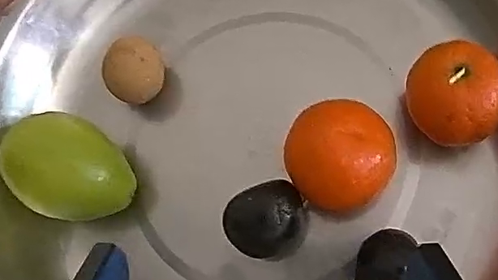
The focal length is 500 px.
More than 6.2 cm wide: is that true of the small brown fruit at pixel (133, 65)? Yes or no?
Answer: No
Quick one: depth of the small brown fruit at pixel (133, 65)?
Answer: Close to 7.3 in.
